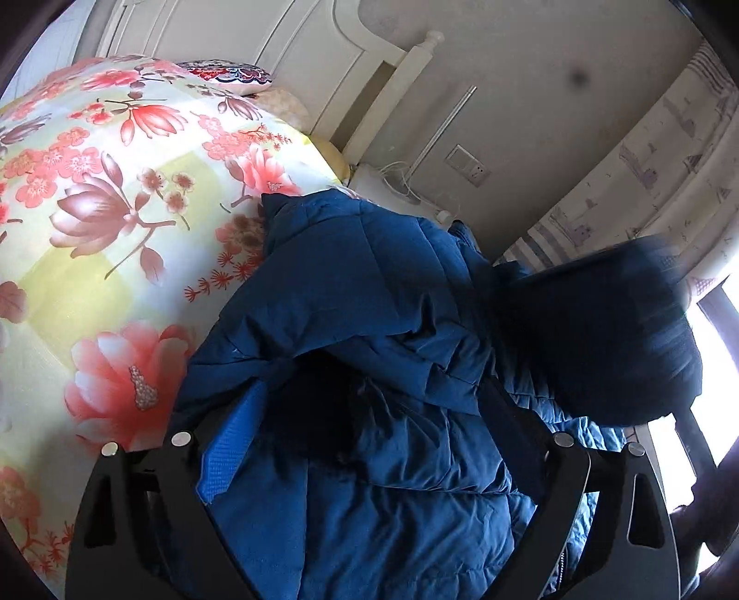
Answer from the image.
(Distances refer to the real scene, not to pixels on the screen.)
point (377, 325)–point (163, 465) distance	0.093 metres
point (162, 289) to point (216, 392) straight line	0.073 metres
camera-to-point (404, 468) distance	0.111 metres
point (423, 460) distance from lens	0.114 metres
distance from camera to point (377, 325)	0.115 metres
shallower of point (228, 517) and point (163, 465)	Point (163, 465)
